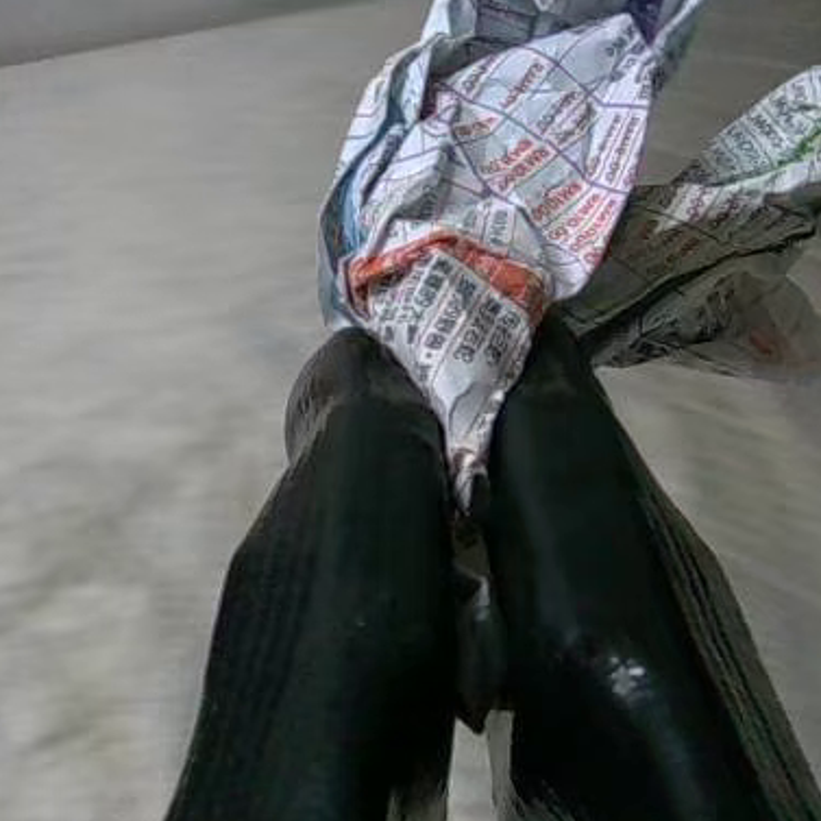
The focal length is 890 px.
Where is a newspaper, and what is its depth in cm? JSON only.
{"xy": [482, 210], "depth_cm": 9.8}
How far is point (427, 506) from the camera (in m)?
0.062
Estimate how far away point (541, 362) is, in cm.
7.7
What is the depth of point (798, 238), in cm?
10.4
